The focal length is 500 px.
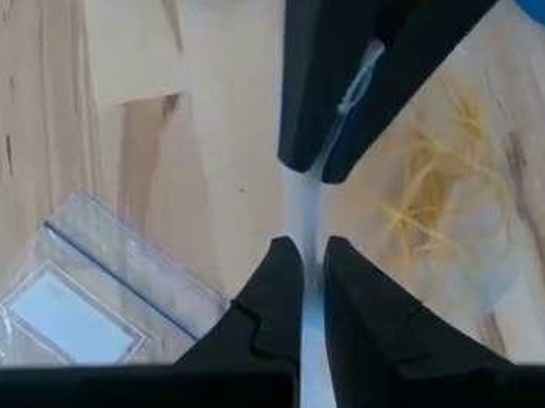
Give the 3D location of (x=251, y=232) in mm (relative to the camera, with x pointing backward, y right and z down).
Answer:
(-219, -10, 12)

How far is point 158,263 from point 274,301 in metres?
0.147

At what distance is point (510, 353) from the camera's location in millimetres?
216

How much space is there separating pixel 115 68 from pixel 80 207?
0.067 metres

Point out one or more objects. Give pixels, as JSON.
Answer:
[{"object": "yellow bands", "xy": [435, 197]}]

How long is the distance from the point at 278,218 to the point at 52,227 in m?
0.097

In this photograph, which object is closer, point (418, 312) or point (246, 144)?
point (418, 312)

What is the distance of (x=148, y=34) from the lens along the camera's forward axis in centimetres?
23.3

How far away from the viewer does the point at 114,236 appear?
0.701ft

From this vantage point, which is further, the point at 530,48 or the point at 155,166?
the point at 530,48

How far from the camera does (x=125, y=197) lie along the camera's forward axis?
0.217m

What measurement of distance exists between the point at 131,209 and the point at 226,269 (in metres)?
0.049

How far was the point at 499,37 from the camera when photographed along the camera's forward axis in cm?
24.7

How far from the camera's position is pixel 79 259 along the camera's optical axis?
8.28 inches

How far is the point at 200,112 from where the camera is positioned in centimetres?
22.8

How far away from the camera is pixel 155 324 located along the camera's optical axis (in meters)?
0.208

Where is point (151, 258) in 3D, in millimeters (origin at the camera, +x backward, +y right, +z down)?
(-213, -52, 23)

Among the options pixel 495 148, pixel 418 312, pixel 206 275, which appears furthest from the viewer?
pixel 495 148
